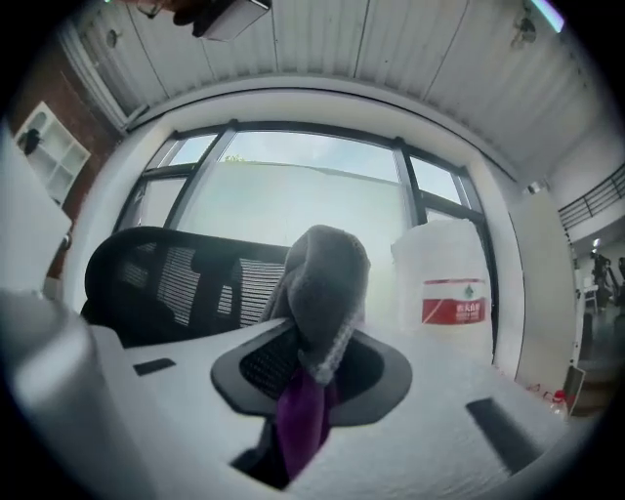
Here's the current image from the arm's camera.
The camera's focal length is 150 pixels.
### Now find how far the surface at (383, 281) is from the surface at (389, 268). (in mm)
That's roughly 98 mm.

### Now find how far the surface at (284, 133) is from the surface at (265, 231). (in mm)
That's roughly 1082 mm.

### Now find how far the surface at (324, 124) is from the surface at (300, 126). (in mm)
That's roughly 236 mm.

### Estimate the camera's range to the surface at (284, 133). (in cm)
Its depth is about 123.9 cm.

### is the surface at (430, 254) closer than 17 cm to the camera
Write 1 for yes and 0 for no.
0

